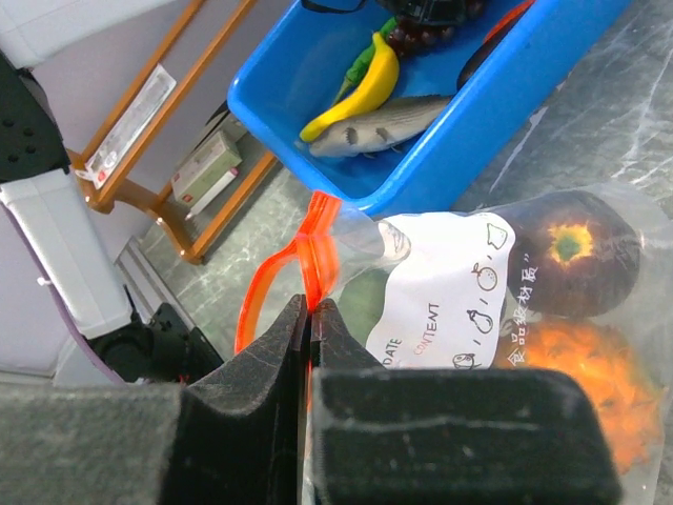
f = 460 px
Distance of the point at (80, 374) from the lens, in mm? 743 millimeters
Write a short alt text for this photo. A robot gripper holds a clear bag of imitation produce beside a blue bin containing a toy banana and fish.
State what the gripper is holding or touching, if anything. The gripper is pinching the orange strip at the top of a clear plastic bag.
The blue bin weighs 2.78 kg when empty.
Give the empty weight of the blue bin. The blue bin weighs 2.78 kg when empty.
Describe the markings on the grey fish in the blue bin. Dark spots and faint stripes
